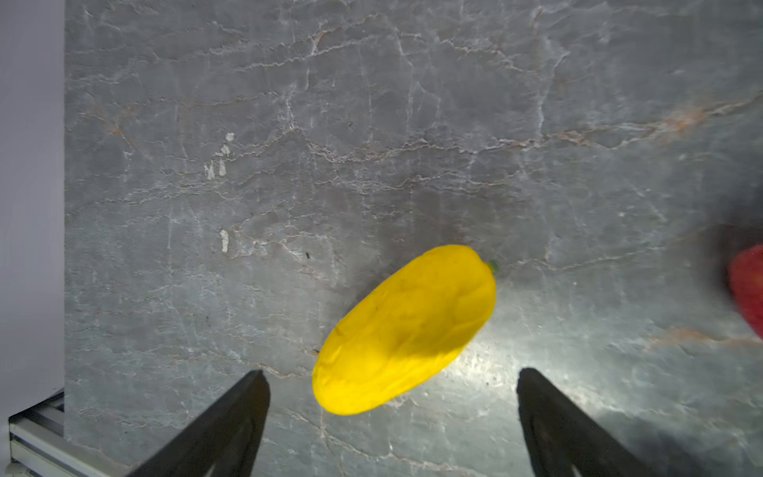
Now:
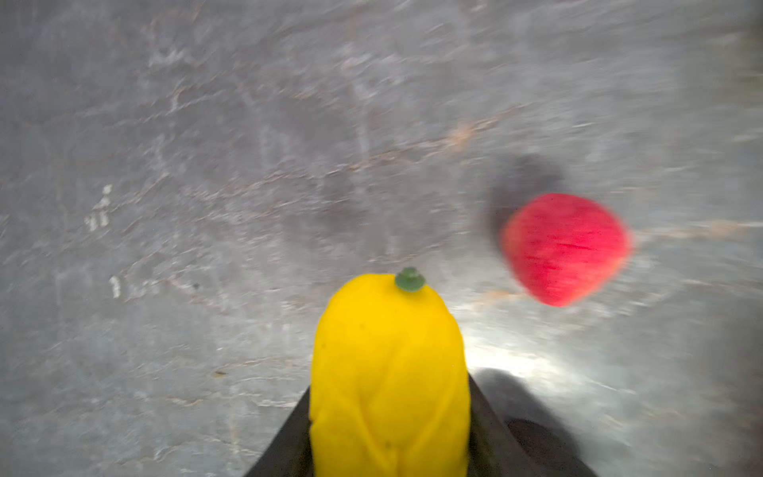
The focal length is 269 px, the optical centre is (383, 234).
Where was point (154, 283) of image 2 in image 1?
[264, 243]
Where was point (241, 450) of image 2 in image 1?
[328, 436]
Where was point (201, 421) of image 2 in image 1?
[291, 396]
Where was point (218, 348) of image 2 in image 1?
[321, 326]
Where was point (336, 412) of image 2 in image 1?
moved
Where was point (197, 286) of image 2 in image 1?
[308, 255]
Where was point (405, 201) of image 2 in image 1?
[582, 196]
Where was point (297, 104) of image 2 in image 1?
[461, 59]
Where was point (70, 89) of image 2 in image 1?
[207, 23]
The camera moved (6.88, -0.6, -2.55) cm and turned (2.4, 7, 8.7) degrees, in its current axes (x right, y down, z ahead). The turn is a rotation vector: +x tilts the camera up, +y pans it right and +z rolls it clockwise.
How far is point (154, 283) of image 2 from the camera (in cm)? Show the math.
Match in image 1: (264, 243)
Lens distortion: small
With the camera's turn undone = (264, 243) rotated by (-2.4, -7, -8.7) degrees = (226, 277)
Shift in x = 226 - 154 = 72 px
Pixels from centre = 226 - 383 = -157 px
Depth = (focal length · move right - pixels from centre · move ahead) / shift = (269 · 6.88 - (-157) · (-2.55)) / 72 = (1850.72 - 400.35) / 72 = 1450.37 / 72 = 20.1 cm
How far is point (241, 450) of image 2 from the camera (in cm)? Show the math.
Match in image 1: (328, 436)
Lens distortion: small, but non-square pixels can throw off triangulation
Depth ≈ 20.5 cm
